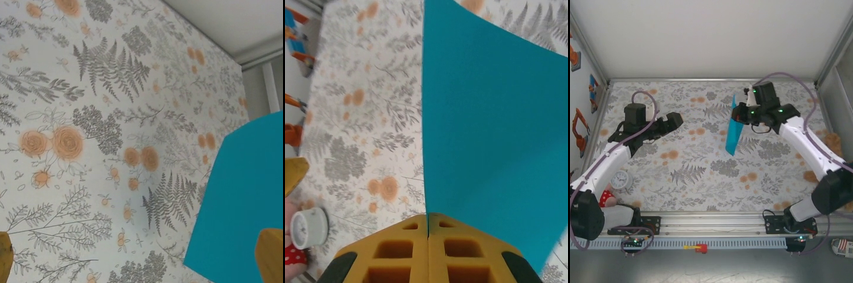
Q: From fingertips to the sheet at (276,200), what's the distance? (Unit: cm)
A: 19 centimeters
